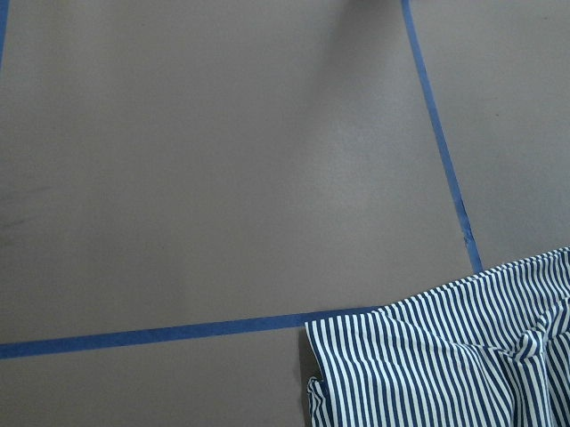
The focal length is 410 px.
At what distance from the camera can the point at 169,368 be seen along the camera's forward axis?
29.3 cm

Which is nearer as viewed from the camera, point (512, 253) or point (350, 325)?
point (350, 325)

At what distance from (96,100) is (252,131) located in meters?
0.14

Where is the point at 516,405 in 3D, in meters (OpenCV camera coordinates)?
(0.181, 0.149, 0.323)

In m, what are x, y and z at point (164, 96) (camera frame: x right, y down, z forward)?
(-0.108, -0.106, 0.369)

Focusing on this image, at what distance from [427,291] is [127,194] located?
0.848ft

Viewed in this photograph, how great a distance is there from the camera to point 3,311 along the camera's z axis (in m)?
0.29

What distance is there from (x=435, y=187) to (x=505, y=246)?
0.08 m

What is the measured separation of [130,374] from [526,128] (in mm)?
434

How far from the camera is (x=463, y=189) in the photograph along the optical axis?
389 millimetres

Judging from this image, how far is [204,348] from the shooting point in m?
0.30

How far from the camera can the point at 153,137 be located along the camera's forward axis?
1.158 feet

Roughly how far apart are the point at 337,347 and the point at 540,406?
166 millimetres

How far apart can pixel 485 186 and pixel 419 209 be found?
0.255 feet

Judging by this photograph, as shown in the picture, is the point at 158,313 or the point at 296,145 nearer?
the point at 158,313

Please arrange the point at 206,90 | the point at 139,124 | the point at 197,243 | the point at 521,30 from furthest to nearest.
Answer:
the point at 521,30 > the point at 206,90 > the point at 139,124 > the point at 197,243

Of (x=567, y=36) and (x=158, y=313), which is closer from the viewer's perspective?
(x=158, y=313)

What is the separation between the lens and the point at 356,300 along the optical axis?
0.34m

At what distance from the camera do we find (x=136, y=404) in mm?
282

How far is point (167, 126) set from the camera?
359 millimetres

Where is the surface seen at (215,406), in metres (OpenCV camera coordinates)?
(-0.049, 0.133, 0.290)

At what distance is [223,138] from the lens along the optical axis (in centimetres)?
36.4

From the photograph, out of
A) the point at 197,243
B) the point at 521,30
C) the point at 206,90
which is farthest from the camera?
the point at 521,30
